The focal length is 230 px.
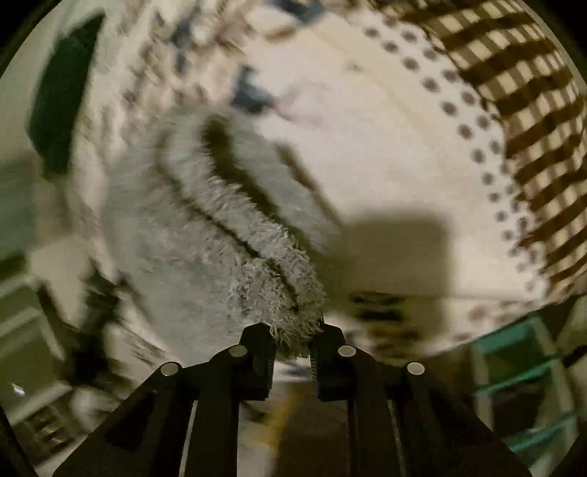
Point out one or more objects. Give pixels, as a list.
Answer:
- pants (235, 235)

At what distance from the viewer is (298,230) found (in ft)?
0.559

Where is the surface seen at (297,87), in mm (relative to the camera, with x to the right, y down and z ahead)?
(4, -111, 128)

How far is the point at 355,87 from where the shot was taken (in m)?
0.111

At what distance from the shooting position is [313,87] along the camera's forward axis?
123 millimetres

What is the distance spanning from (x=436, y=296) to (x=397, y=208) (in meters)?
0.083

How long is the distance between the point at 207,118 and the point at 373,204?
0.155 meters

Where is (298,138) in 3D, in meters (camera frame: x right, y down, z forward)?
(0.005, -0.075, 0.142)

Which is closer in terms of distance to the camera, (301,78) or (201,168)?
(301,78)

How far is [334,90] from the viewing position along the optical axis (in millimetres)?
118

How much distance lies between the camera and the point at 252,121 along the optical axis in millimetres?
153

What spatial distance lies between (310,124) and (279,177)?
0.149 feet

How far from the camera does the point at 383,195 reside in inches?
5.28

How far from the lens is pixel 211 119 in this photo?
0.165 m

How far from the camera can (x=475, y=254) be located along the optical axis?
125 mm

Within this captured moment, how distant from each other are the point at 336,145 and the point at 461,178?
8.5cm
